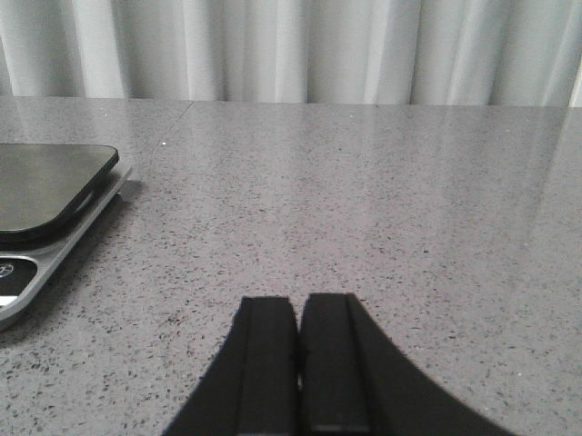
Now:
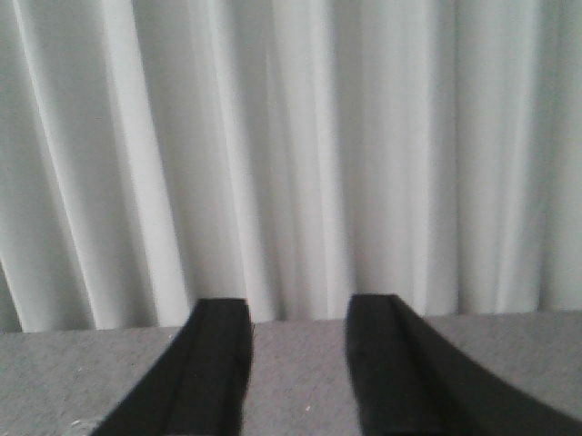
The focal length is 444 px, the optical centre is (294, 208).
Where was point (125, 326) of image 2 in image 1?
[48, 95]
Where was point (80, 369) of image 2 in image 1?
out of view
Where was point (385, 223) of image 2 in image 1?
out of view
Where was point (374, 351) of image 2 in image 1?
on the gripper
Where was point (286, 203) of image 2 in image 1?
out of view
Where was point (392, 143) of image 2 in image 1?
out of view
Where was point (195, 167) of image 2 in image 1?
out of view
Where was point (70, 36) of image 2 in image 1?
out of view
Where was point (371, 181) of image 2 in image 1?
out of view
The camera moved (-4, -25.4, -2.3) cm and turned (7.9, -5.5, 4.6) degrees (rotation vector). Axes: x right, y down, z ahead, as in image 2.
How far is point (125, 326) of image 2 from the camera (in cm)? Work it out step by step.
Match in image 1: (48, 95)
Lens distortion: small
Without the rotation = (48, 95) rotated by (-7.9, 5.5, -4.6) degrees = (100, 179)
Shift in y = 179 - 326 = -147 px
Pixels from centre = 179 - 208 = -29 px
Depth = (focal length · move down - pixels from centre · move ahead) / shift = (444 · (-25.4) - (-29) · (-2.3)) / (-147) = (-11277.6 - 66.7) / (-147) = -11344.3 / (-147) = 77.2 cm
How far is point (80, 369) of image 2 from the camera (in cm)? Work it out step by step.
Match in image 1: out of view, so can't triangulate
Depth ≈ 68.5 cm
